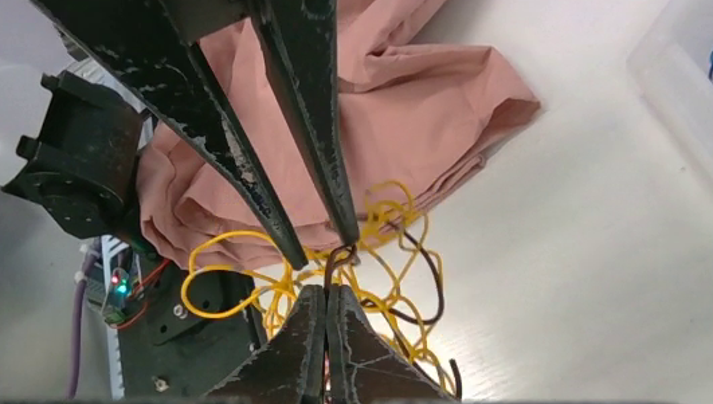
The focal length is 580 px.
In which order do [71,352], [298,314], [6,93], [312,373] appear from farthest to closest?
[71,352] > [6,93] > [298,314] > [312,373]

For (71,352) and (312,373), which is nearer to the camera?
(312,373)

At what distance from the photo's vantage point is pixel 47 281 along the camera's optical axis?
1.699 feet

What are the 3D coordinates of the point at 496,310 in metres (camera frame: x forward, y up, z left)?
(0.329, -0.062, -0.079)

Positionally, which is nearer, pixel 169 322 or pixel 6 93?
pixel 6 93

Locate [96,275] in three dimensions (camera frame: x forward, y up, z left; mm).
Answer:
(488, -64, 225)

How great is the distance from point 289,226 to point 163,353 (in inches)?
11.74

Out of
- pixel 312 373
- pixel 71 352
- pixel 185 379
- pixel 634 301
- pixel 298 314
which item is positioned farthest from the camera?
pixel 71 352

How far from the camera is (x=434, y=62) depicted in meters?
0.392

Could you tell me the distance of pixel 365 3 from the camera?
45.8cm

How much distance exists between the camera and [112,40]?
0.377 ft

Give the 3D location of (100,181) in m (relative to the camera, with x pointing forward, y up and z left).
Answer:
(0.354, 0.012, 0.160)

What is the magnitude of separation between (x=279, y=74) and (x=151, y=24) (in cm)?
3.2

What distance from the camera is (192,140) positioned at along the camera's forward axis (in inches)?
5.48

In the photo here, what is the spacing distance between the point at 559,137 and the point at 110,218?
294 millimetres

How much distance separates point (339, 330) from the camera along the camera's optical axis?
0.107m

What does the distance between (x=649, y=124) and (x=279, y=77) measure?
10.72 inches

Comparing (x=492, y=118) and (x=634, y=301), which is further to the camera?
(x=492, y=118)

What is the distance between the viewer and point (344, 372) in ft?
0.287

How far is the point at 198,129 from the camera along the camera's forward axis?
13.8cm

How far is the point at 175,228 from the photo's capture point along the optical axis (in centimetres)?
41.8

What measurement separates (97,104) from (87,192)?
0.059 metres

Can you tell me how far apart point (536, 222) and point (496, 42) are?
0.143 m
